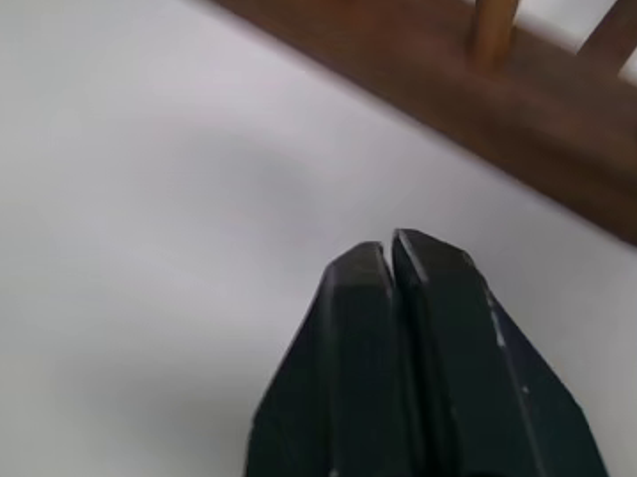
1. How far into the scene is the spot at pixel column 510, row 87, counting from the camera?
145 mm or so.
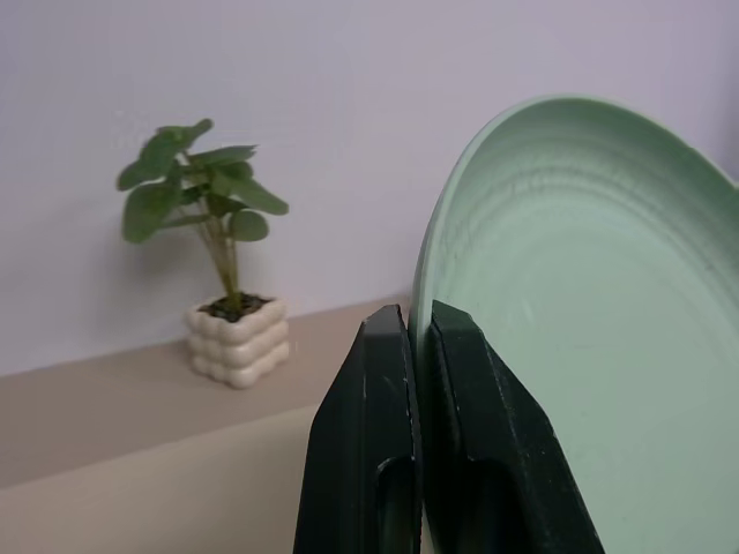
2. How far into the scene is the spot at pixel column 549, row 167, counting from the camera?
152 mm or so.
